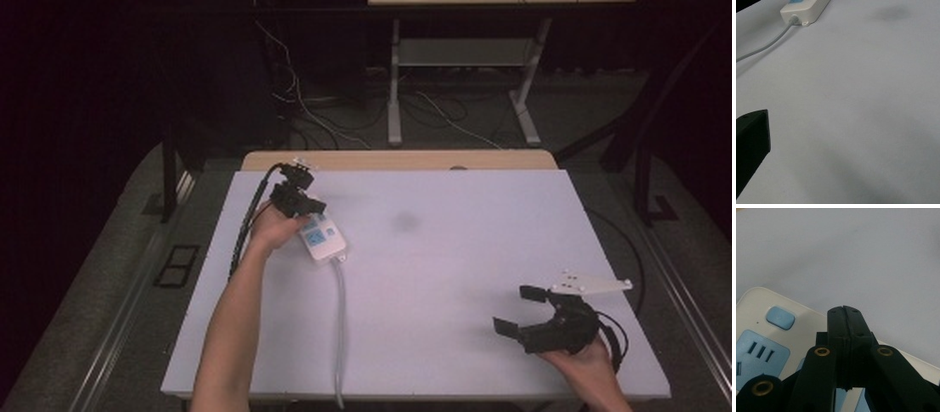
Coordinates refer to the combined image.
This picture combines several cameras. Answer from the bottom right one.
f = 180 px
Is the point at 853,217 farther from the camera than the power strip located at 773,348? Yes
Hey, which is nearer the camera, the point at 887,237 or the point at 776,251? Answer in a sentence. Looking at the point at 887,237 and the point at 776,251, the camera sits closer to the point at 776,251.
What's the range from the camera to the point at 912,285, in cm? Answer in a sentence. In camera coordinates, the point at 912,285 has a depth of 18.2 cm.
How far away does the point at 900,371 sit from the point where this was shot, in cm? Answer in a sentence. The point at 900,371 sits 6.2 cm from the camera.
Give the 3D distance separating the point at 853,217 and the power strip located at 773,348. Report lengths in cm. Answer in a sentence. distance from the point at 853,217 to the power strip located at 773,348 is roughly 16.3 cm
what depth is the point at 906,249 at
Report lengths in cm. Answer in a sentence. The picture puts the point at 906,249 at a depth of 19.6 cm.
